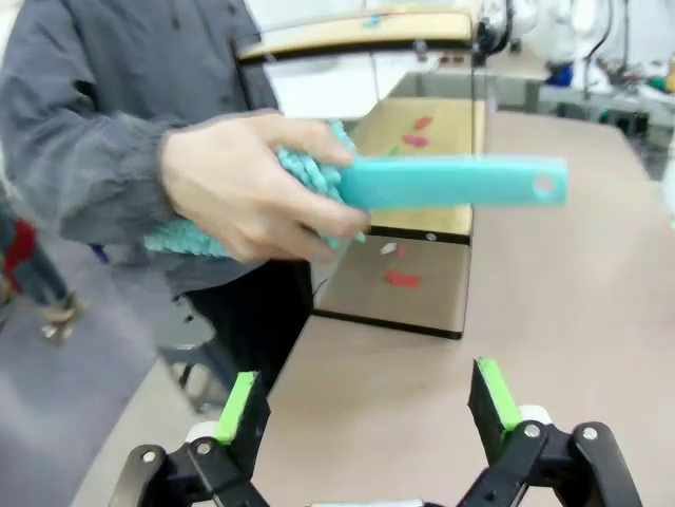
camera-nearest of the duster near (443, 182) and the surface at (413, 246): the duster near (443, 182)
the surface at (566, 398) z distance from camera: 36.3 centimetres
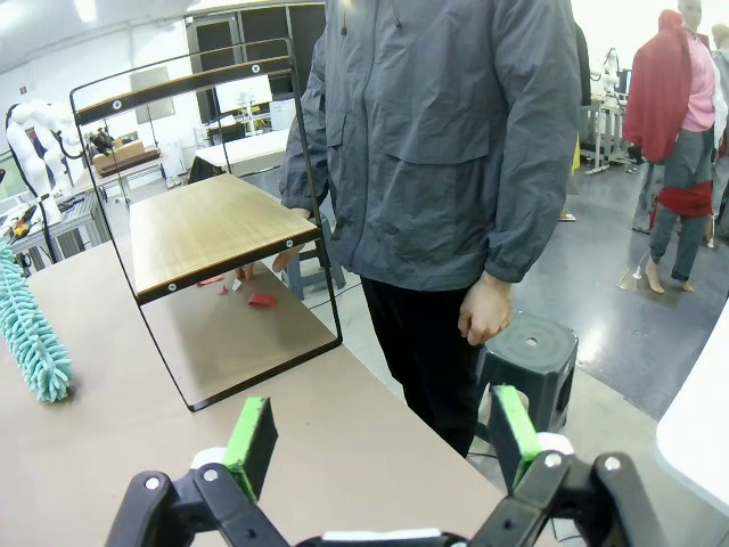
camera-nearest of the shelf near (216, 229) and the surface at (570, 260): the shelf near (216, 229)
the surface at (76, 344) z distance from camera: 65.3 centimetres
